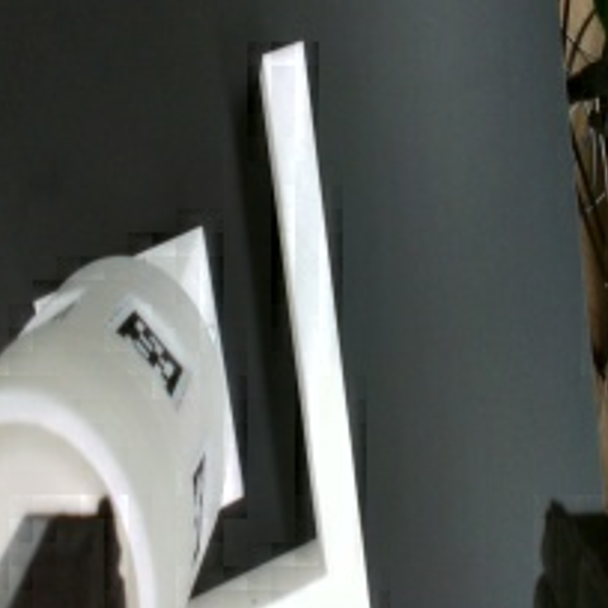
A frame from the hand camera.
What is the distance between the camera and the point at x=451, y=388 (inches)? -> 11.0 in.
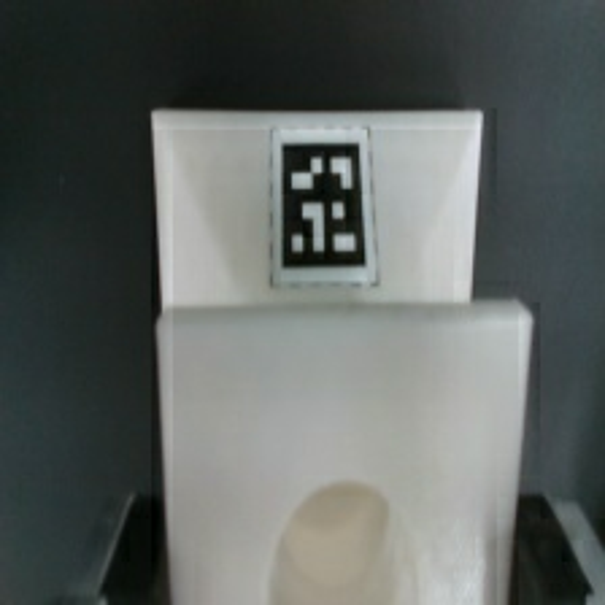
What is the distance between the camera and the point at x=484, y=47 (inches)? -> 4.8 in.
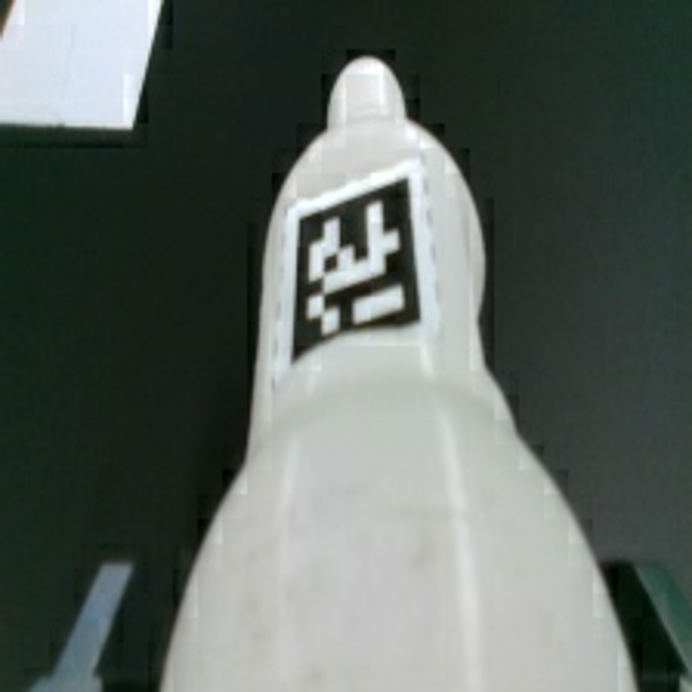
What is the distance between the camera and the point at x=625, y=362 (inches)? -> 4.9 in.
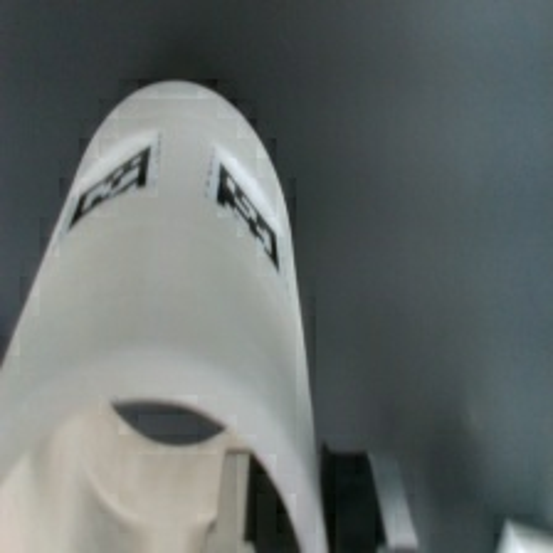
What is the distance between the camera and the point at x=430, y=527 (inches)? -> 8.4 in.
